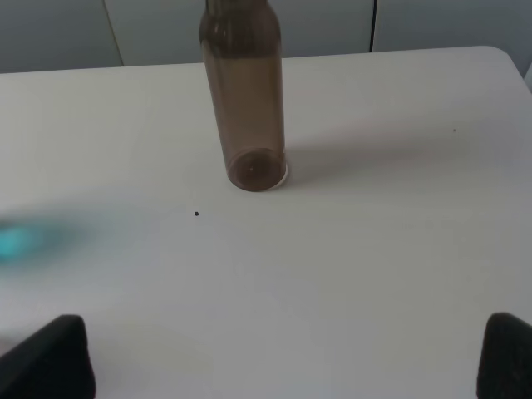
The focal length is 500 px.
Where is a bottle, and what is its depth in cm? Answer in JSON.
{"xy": [243, 100], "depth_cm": 40.5}
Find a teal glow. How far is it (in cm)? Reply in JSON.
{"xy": [21, 241], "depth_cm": 47.8}
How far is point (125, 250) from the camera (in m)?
0.460
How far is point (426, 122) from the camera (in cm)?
54.0
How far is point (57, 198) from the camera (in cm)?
51.2
